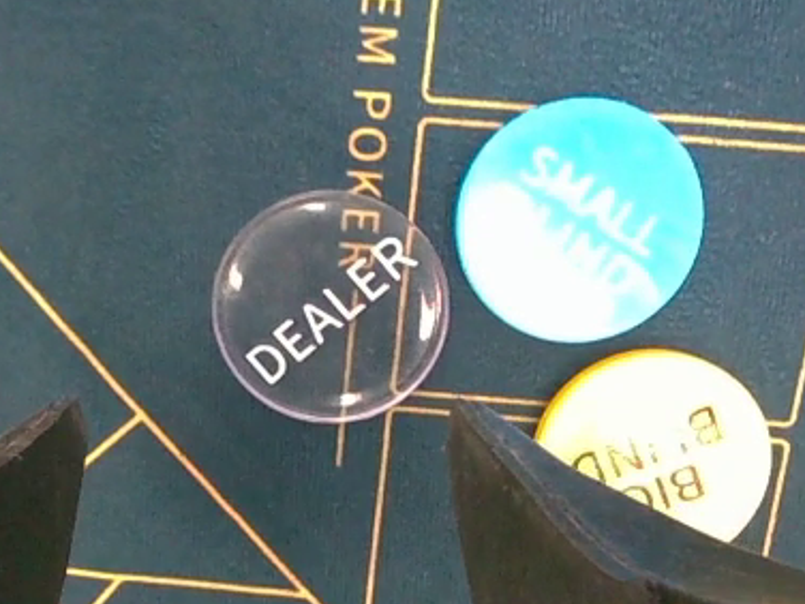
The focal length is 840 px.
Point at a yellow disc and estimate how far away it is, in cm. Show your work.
Location: (658, 425)
Edges: (573, 381), (768, 479)
Size in the image = √((768 - 573)² + (479 - 381)²) = 218 px
Physical size ≈ 4.8 cm
Depth = focal length × physical size / size in the image = 840 × 4.8 / 218 = 18.5 cm
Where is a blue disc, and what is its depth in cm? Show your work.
Location: (581, 198)
Edges: (457, 220), (703, 220)
Size in the image = 703 - 457 = 246 px
Physical size ≈ 5.0 cm
Depth = focal length × physical size / size in the image = 840 × 5.0 / 246 = 17.1 cm
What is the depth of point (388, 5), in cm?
17.0
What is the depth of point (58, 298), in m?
0.187
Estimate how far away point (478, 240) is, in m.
0.175
